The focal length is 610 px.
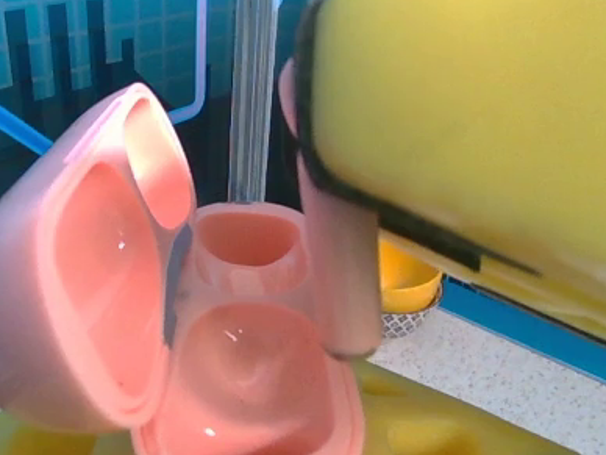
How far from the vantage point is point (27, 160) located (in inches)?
21.69

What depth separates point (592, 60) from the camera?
0.123 ft

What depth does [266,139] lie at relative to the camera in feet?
2.62

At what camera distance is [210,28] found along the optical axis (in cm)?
69.4

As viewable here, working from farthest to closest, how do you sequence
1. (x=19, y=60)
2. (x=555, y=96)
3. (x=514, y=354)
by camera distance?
(x=514, y=354)
(x=19, y=60)
(x=555, y=96)

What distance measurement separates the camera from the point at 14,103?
519mm

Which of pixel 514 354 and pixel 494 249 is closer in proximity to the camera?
pixel 494 249

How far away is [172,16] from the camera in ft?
2.10

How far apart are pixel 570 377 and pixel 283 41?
1.555ft

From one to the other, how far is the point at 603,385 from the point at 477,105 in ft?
2.10

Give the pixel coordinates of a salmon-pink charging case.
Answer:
[245, 397]

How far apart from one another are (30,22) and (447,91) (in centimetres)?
55.1

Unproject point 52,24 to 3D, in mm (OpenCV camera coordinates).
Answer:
(-229, -185, 522)

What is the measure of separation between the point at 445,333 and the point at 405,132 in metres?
0.62

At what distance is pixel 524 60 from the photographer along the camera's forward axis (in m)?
0.04

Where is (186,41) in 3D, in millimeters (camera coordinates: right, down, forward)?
(-133, -212, 670)

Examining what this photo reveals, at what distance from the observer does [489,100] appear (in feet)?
0.13

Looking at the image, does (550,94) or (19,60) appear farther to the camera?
(19,60)
